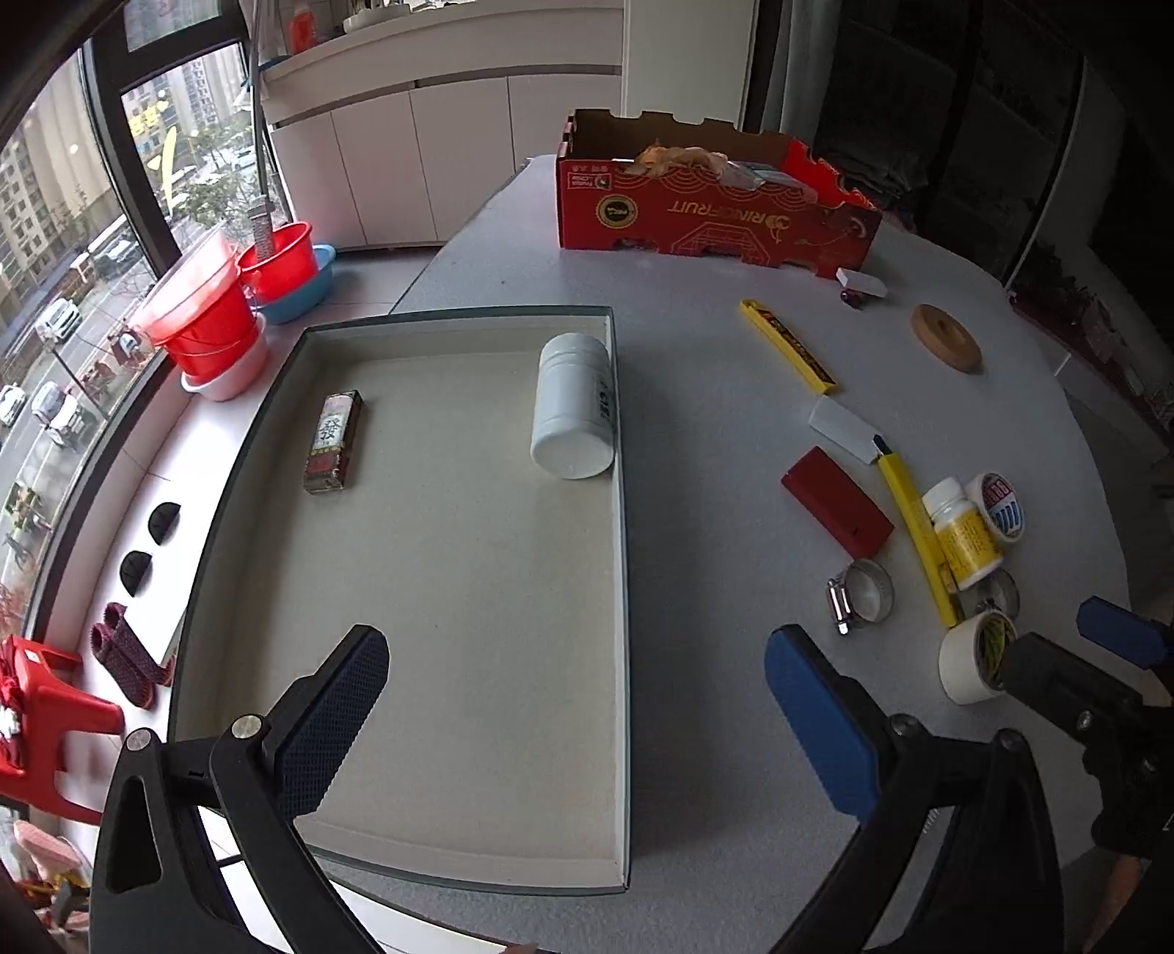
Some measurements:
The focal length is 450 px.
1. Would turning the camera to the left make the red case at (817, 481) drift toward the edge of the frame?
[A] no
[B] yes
B
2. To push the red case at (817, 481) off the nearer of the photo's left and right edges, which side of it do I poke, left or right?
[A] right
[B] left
B
